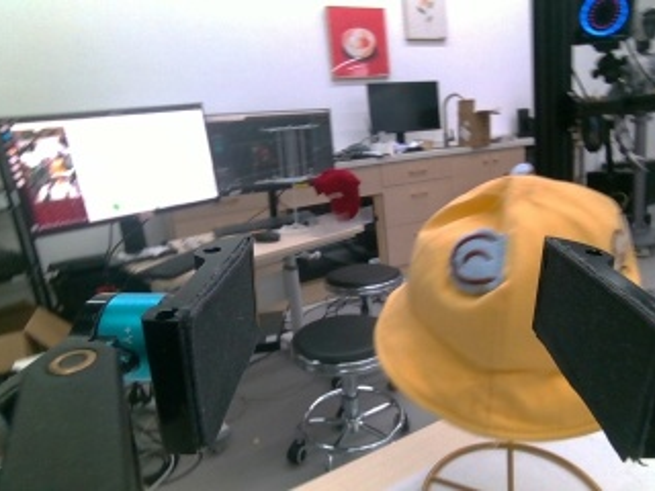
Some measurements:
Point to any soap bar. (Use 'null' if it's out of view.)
null
What's the spatial distance between the spot at (336, 60) and the hat seen at (494, 338)? I need it in m. Round it. (Use 'null' if it's out of view.)
3.3 m
Tell me the distance from the camera to the spot at (541, 172). I need it in m. Round it.
1.3 m
Estimate depth: the spot at (498, 37). I need it in m. Round it.
3.8 m
